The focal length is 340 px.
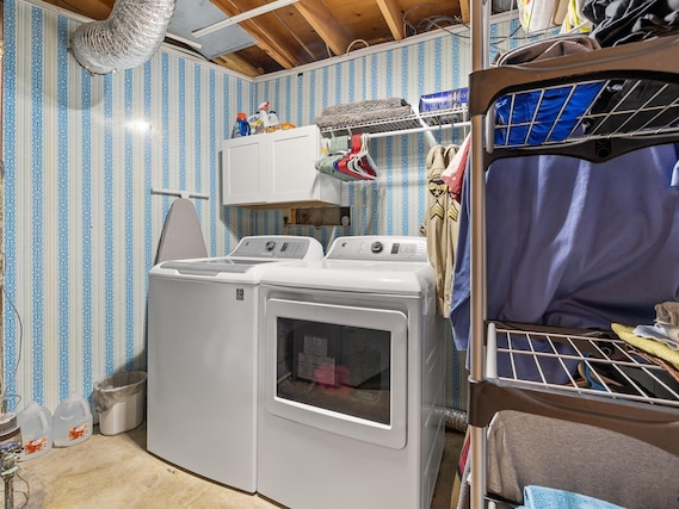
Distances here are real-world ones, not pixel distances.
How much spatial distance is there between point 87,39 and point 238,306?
5.55ft

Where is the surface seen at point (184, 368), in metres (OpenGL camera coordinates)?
(-0.78, -0.58, -1.71)

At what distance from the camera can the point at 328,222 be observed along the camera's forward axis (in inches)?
99.5

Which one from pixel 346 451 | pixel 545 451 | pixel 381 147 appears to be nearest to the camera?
pixel 545 451

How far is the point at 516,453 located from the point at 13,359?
232 cm

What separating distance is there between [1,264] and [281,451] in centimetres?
156

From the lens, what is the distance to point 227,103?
275 centimetres

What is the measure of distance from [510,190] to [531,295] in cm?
25

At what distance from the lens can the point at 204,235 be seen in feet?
8.60

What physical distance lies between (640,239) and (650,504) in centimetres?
55

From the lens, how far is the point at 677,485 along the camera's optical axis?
68cm

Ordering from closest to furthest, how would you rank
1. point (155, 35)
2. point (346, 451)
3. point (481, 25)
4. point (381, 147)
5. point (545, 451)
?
1. point (481, 25)
2. point (545, 451)
3. point (346, 451)
4. point (155, 35)
5. point (381, 147)

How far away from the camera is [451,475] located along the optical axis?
5.63ft

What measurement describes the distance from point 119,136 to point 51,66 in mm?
446

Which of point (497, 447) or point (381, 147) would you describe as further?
point (381, 147)

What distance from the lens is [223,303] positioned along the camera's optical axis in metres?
1.59

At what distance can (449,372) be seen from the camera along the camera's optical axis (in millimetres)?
2140

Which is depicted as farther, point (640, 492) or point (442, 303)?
point (442, 303)

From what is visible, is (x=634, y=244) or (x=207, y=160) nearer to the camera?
(x=634, y=244)

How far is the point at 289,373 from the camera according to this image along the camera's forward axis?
4.99ft

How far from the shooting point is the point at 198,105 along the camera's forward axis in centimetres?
256

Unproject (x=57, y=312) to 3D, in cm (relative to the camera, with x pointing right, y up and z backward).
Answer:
(-159, -33, -193)

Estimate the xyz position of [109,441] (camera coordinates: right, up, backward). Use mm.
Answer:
(-1314, -1070, -1945)
